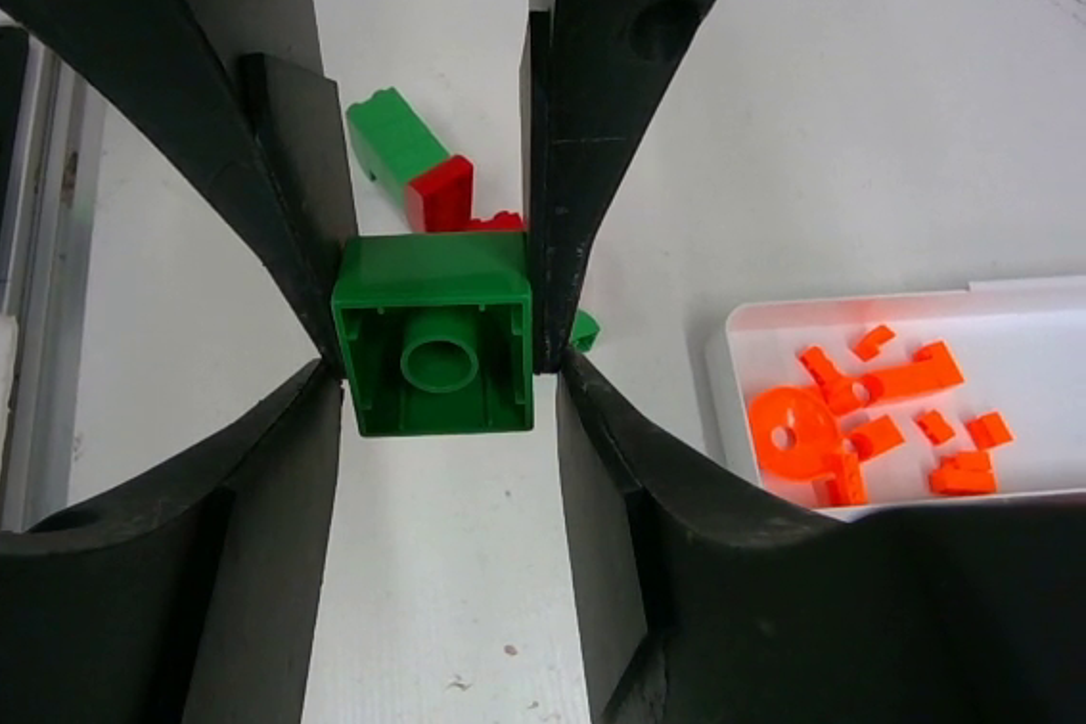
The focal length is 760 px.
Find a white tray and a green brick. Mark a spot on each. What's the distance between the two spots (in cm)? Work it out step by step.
White tray: pixel (1016, 332), depth ≈ 41.4 cm
Green brick: pixel (431, 309), depth ≈ 13.4 cm
Offset in the image plane ≈ 30.7 cm
Depth offset = 41.4 − 13.4 = 28.0 cm
Total distance = √(offset in the image plane² + depth offset²) = √(30.7² + 28.0²) = 41.6 cm
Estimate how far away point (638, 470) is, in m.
0.088
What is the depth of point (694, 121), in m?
0.474
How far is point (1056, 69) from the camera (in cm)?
50.0
